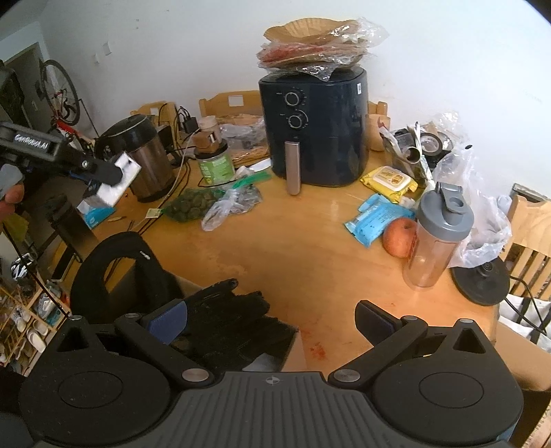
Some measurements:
depth at the green jar at pixel (x=215, y=165): 27in
the apple at pixel (x=399, y=237) z-depth: 17in
estimated depth of the blue packet at pixel (x=374, y=217): 20in
lens-to-steel kettle at pixel (x=144, y=158) distance: 27in
the spot at (x=274, y=193) depth from viewpoint: 27in
camera range to the shaker bottle at pixel (x=437, y=234): 12in
d(the cardboard box at pixel (x=295, y=347), the apple at pixel (x=399, y=237)): 12in
